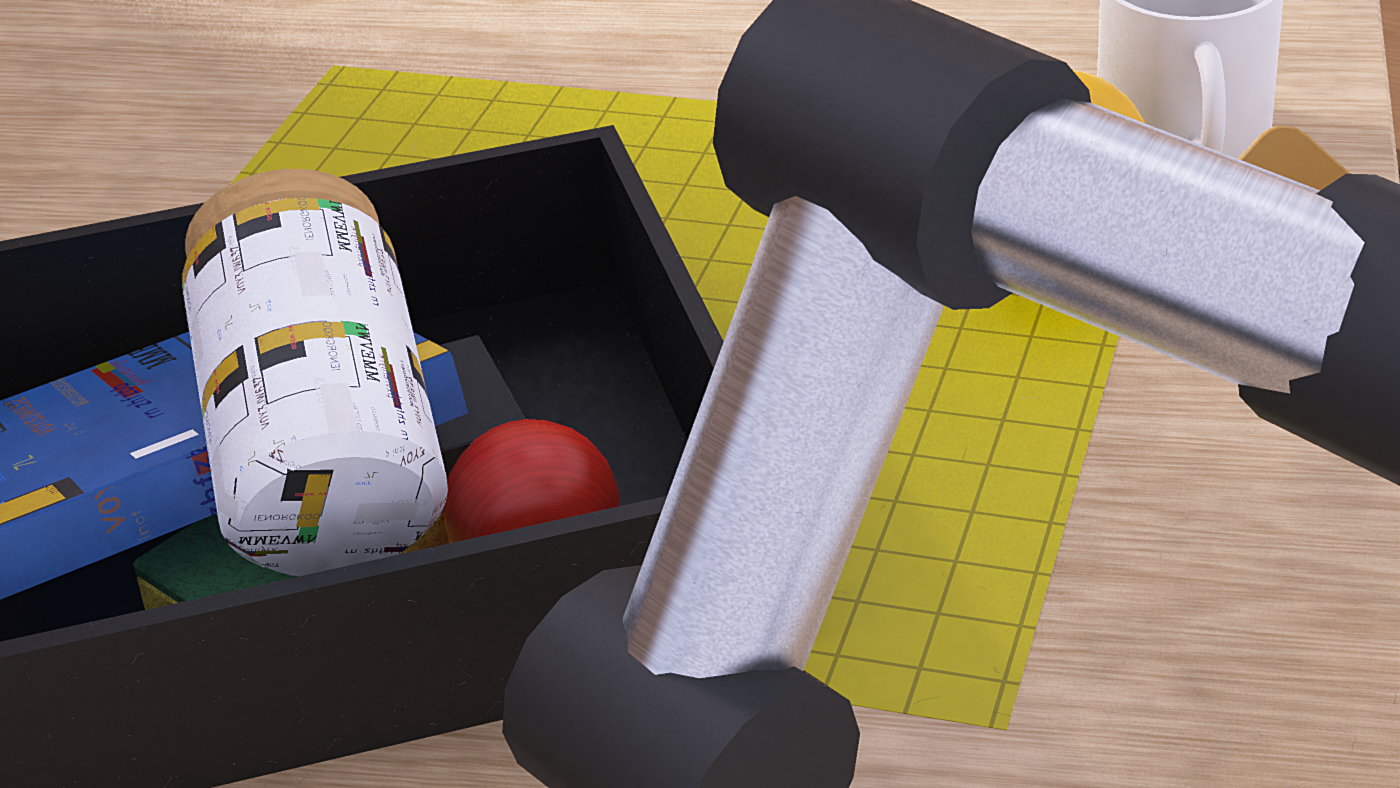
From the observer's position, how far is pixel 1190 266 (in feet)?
1.93

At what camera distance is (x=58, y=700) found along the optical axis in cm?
77.7

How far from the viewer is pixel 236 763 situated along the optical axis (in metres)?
0.81

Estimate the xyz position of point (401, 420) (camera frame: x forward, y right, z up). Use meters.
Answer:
(0.802, -0.099, -0.009)

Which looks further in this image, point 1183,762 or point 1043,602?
point 1043,602

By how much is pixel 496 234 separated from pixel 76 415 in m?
0.21

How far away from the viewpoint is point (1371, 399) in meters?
0.58

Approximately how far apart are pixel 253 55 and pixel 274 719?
0.54 m

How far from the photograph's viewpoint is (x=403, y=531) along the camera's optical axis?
825 mm

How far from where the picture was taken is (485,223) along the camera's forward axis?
101.5 cm

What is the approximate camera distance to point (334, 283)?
0.83m

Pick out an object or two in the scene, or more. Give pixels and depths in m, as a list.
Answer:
- jar (308,375): 0.800 m

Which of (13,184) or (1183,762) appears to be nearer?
(1183,762)

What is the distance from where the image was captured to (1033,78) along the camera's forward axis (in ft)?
1.97

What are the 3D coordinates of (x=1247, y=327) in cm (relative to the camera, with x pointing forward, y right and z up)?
(58.8, 13.4, 1.6)

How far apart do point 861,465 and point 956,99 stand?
104 millimetres

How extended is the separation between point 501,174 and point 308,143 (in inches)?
7.91
